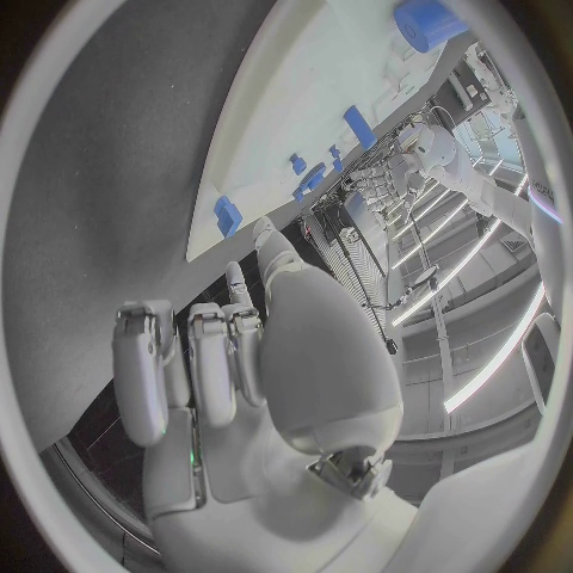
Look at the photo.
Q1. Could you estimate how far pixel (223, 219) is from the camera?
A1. 133 mm

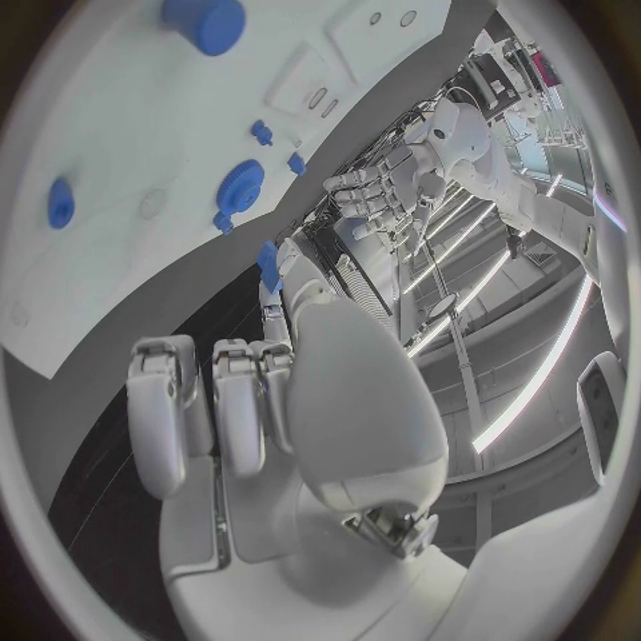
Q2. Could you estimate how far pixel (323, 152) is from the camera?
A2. 287 mm

